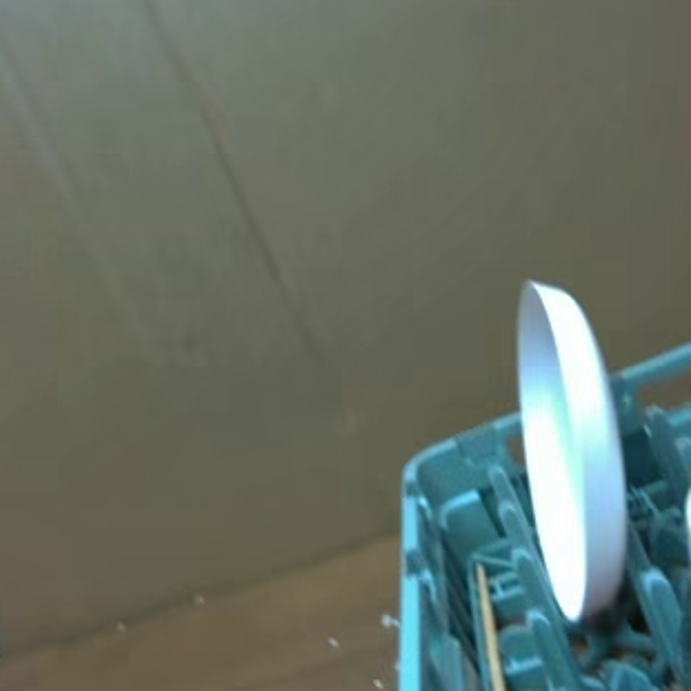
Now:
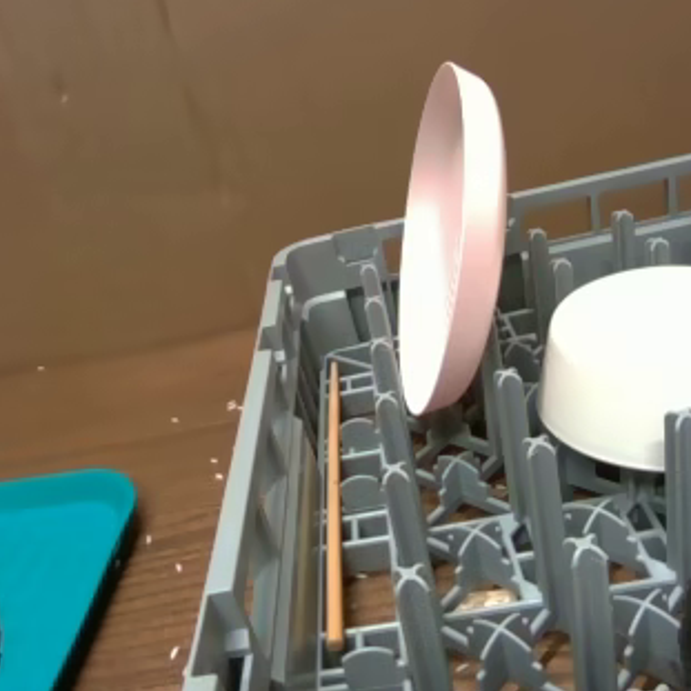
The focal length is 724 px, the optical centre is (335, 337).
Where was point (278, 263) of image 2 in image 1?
[409, 477]
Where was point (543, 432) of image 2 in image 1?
out of view
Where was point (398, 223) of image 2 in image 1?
[516, 421]
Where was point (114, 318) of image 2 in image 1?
[262, 542]
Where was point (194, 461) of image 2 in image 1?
[359, 688]
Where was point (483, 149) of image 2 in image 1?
[579, 364]
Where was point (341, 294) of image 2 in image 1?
[473, 495]
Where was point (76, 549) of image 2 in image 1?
out of view
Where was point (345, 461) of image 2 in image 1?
[509, 674]
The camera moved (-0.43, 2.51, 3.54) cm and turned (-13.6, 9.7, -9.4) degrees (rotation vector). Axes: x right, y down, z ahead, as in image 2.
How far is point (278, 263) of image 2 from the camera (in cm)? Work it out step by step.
In image 1: (409, 477)
Lens distortion: small
With the camera's turn undone = (409, 477) rotated by (13.6, -9.7, 9.4) degrees = (276, 304)
Disparity in y = 304 - 263 = 41 px
Pixels from centre = 304 - 337 = -33 px
Depth = (focal length * move down - pixels from centre * move ahead) / disparity = (724 * 2.51 - (-33) * 3.54) / 41 = (1817.24 - (-116.82)) / 41 = 1934.06 / 41 = 47.2 cm
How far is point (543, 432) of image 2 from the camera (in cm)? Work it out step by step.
In image 1: out of view, so can't triangulate
Depth ~ 35.3 cm
